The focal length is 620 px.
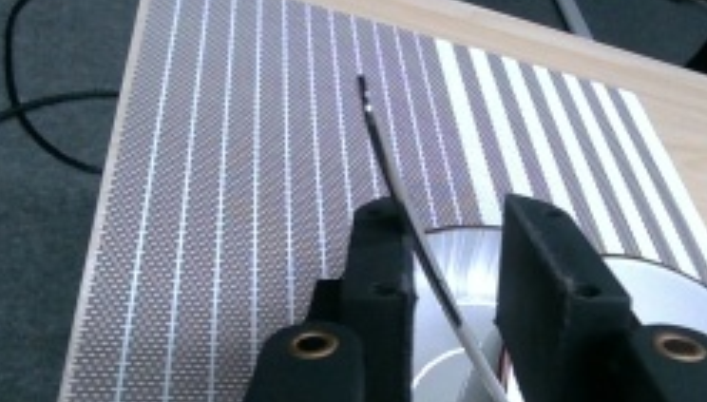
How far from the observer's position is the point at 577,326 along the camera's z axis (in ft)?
0.235

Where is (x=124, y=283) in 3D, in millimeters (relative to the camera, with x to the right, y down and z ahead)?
(-73, 27, 204)

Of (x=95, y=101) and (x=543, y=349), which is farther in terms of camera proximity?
(x=95, y=101)

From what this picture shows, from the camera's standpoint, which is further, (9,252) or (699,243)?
(9,252)

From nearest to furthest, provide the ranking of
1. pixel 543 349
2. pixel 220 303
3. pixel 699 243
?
pixel 543 349 < pixel 220 303 < pixel 699 243

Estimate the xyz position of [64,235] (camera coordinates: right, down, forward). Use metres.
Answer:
(-0.421, 0.050, 0.939)

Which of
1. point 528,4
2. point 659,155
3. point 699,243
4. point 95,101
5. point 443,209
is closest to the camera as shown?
point 443,209

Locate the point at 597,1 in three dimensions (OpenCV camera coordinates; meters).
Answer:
(0.893, -0.730, 2.200)

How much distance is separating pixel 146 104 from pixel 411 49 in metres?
0.152

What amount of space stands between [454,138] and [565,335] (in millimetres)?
242

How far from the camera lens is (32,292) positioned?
2.856 feet

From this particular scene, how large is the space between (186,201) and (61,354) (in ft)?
2.317

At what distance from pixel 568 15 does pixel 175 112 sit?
1.971 meters

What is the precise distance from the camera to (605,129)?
0.362 m

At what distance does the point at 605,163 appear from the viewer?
0.339 meters

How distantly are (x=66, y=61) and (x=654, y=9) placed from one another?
2129 mm

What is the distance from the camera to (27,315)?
2.789ft

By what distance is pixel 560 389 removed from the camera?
75 mm

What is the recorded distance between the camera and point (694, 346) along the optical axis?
6.5cm

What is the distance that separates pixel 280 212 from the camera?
0.795ft

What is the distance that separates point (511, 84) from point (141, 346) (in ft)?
0.836

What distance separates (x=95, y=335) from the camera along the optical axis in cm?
19.1

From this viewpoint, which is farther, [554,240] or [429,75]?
[429,75]
